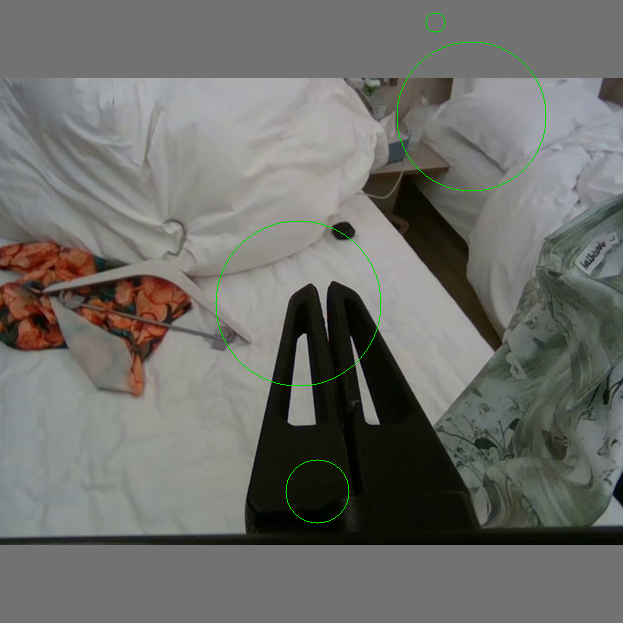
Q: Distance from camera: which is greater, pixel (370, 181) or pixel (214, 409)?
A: pixel (370, 181)
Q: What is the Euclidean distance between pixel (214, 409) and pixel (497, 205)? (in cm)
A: approx. 111.1 cm
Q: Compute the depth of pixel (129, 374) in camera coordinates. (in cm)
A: approx. 75.2 cm
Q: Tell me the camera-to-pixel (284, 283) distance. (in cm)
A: approx. 98.3 cm
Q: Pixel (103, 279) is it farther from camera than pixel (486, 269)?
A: no
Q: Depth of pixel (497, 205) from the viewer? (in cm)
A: approx. 137.2 cm
